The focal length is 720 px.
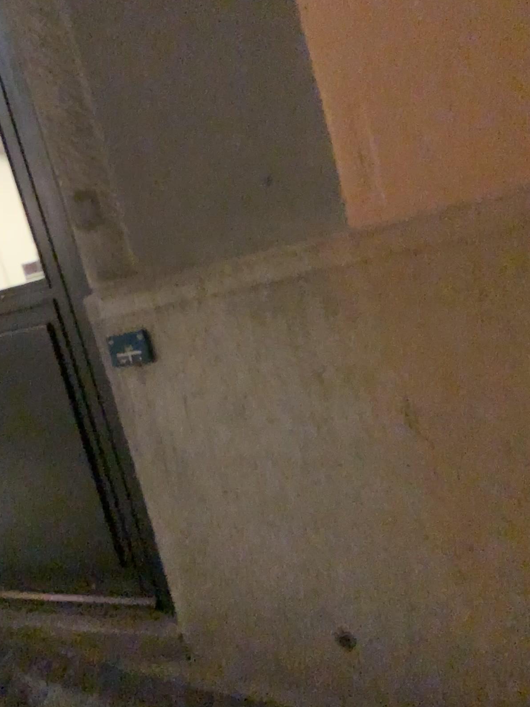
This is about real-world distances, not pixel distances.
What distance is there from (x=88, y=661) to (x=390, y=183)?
1405mm

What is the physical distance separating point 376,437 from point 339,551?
265 millimetres

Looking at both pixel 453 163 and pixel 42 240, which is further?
pixel 42 240

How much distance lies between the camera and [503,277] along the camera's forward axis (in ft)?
3.75

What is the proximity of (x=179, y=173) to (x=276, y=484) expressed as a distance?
649mm

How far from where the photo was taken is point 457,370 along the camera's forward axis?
1.23 m

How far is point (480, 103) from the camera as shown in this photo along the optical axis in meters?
1.10

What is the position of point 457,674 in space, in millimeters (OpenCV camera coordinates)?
(362, 607, 1392)

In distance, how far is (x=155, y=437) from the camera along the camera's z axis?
5.19 feet

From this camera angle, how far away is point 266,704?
5.27 ft

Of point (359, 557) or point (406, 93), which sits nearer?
point (406, 93)

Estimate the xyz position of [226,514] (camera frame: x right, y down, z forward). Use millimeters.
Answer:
(-83, 342, 1542)

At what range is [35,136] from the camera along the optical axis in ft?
5.06

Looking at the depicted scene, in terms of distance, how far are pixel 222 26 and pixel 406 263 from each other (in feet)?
1.78

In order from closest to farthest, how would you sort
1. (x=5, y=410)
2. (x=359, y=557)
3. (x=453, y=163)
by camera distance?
(x=453, y=163), (x=359, y=557), (x=5, y=410)

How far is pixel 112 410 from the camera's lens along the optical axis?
64.9 inches

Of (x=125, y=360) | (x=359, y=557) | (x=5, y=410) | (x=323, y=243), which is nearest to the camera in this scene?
(x=323, y=243)

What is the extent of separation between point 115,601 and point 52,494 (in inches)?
12.5

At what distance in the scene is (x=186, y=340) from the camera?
4.81ft

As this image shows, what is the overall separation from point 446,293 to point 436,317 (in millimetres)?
45

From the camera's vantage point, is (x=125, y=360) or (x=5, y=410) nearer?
(x=125, y=360)

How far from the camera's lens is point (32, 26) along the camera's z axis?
1460 mm

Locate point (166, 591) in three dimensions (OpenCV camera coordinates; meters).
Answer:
(-0.24, 0.57, 1.74)
